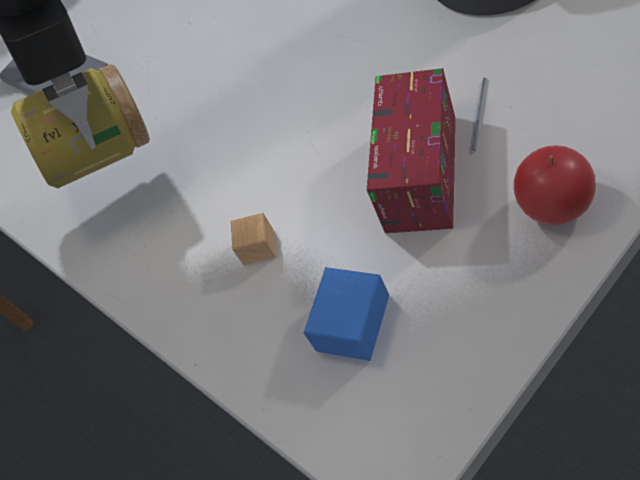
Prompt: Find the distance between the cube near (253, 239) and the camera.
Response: around 32.0 inches

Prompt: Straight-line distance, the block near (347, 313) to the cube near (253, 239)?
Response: around 5.0 inches

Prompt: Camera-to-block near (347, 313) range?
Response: around 29.1 inches

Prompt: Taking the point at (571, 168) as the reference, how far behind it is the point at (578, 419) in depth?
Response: around 29.9 inches

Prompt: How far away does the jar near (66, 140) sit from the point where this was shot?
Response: around 30.8 inches

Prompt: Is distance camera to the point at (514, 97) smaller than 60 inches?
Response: yes

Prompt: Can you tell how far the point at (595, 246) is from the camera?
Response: around 29.6 inches

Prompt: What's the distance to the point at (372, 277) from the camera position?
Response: around 29.5 inches

